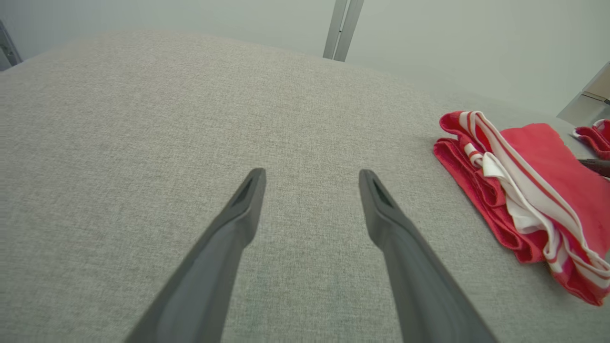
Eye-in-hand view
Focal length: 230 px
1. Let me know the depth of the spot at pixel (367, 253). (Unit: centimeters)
16.8 cm
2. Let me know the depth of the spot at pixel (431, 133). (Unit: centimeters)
28.4 cm
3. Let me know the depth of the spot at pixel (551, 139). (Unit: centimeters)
26.7 cm
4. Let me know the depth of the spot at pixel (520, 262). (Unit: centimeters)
18.6 cm
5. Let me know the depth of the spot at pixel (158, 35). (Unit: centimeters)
36.1 cm
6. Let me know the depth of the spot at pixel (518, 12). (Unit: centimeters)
66.3 cm
